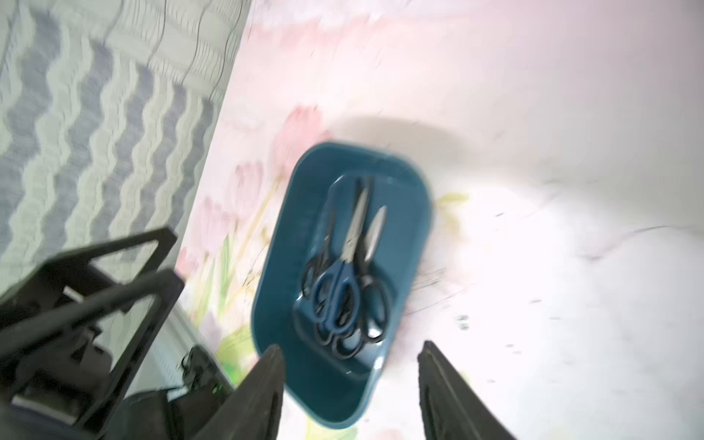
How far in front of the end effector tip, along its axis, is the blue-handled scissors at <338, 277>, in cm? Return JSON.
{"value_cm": 16.3}
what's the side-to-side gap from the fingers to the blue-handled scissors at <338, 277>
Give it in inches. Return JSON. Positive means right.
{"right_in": -0.5}
